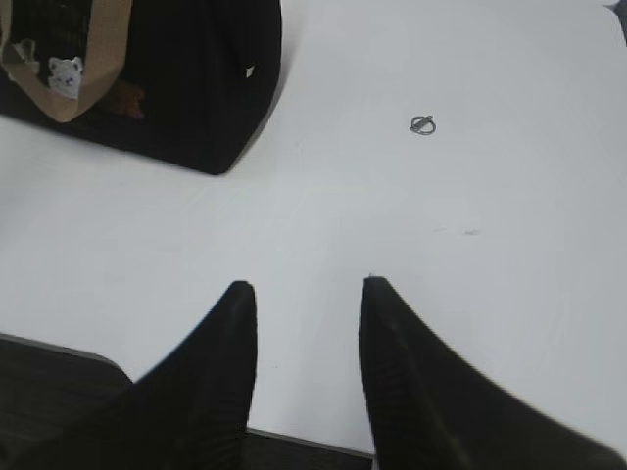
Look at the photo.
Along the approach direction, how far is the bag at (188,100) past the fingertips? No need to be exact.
roughly 0.27 metres
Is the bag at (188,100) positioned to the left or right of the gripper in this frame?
left
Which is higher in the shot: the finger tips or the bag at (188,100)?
the bag at (188,100)
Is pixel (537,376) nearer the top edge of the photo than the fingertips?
no
